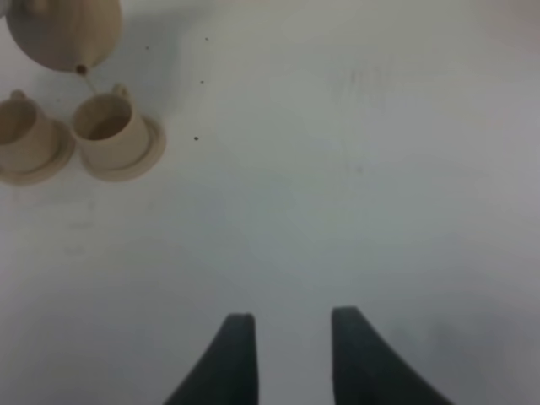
Input: distance from camera to the teapot in cm?
Output: 39.0
Input: Left or right: which way must the jaws travel to line up with the teapot?
Output: left
Input: As viewed from the wrist camera, by how much is the teapot above or below the gripper's line in cm?
Output: up 4.4
